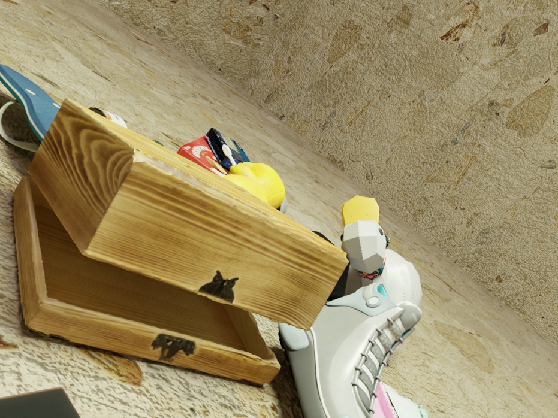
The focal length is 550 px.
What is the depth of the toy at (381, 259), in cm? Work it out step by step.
Edges: (345, 202), (419, 305)
Physical size ≈ 21.1 cm
Size in the image = √((419 - 345)² + (305 - 202)²) = 127 px
Depth = focal length · physical size / size in the image = 550 · 21.1 / 127 = 91.4 cm
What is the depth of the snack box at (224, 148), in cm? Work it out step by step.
Edges: (211, 128), (236, 164)
Physical size ≈ 9.1 cm
Size in the image = √((236 - 211)² + (164 - 128)²) = 44 px
Depth = focal length · physical size / size in the image = 550 · 9.1 / 44 = 113.8 cm
